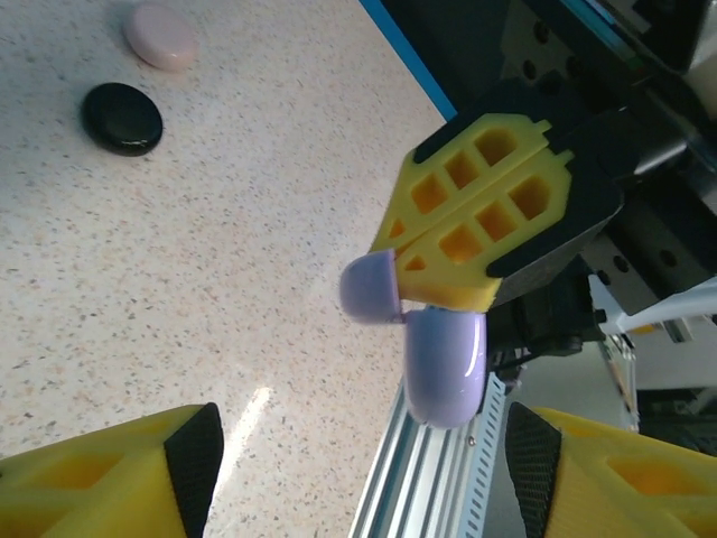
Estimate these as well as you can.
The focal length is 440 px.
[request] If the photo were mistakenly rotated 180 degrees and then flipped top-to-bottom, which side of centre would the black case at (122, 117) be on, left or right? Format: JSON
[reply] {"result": "right"}
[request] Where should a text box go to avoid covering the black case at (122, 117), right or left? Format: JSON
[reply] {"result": "right"}
